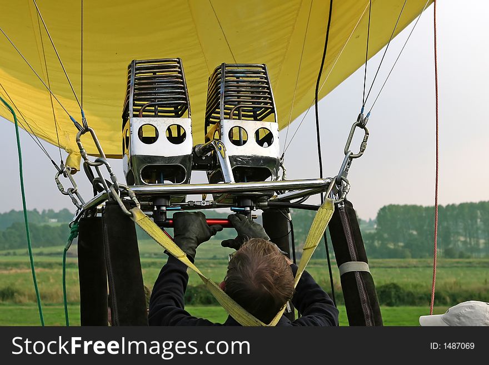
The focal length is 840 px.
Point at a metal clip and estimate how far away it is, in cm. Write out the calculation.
Location: (351, 136)
Edges: (353, 158), (362, 114)
Span in pixels = sqrt((362 - 353)^2 + (158 - 114)^2) = 45 px
True span ≈ 12.4 cm
Distance = focal length * true span / span in pixels = 840 * 12.4 / 45 = 231.5 cm
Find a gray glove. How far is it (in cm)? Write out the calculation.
Location: (244, 231)
Edges: (220, 243), (263, 227)
Span in pixels = sqrt((263 - 220)^2 + (243 - 227)^2) = 46 px
True span ≈ 12.0 cm
Distance = focal length * true span / span in pixels = 840 * 12.0 / 46 = 219.1 cm
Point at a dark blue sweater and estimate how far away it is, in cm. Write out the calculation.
Location: (178, 315)
Edges: (151, 295), (333, 305)
Span in pixels = sqrt((333 - 151)^2 + (305 - 295)^2) = 182 px
True span ≈ 41.3 cm
Distance = focal length * true span / span in pixels = 840 * 41.3 / 182 = 190.6 cm
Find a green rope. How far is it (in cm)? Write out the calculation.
Location: (65, 250)
Edges: (66, 325), (74, 224)
Span in pixels = sqrt((74 - 66)^2 + (325 - 224)^2) = 101 px
True span ≈ 28.3 cm
Distance = focal length * true span / span in pixels = 840 * 28.3 / 101 = 235.4 cm
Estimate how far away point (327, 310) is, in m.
1.898
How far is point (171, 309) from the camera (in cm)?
183.5
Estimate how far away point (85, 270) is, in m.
2.302
